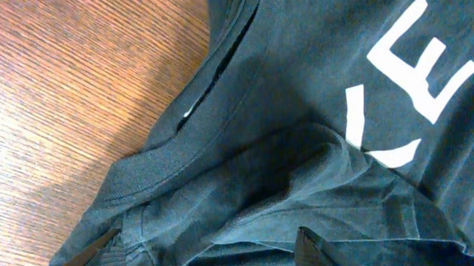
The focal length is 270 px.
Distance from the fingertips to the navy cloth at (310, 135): 10.1 cm.
